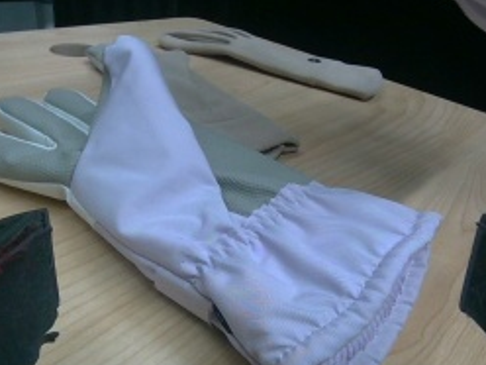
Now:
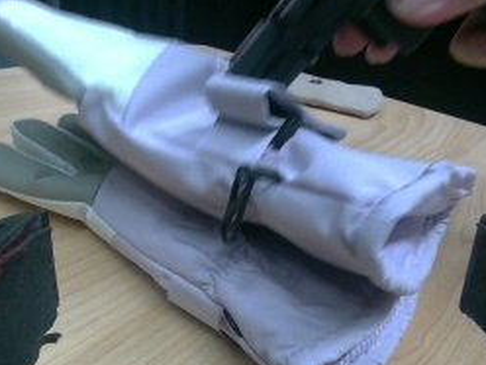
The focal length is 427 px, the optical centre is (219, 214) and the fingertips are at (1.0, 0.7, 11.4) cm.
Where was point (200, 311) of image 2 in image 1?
[189, 303]
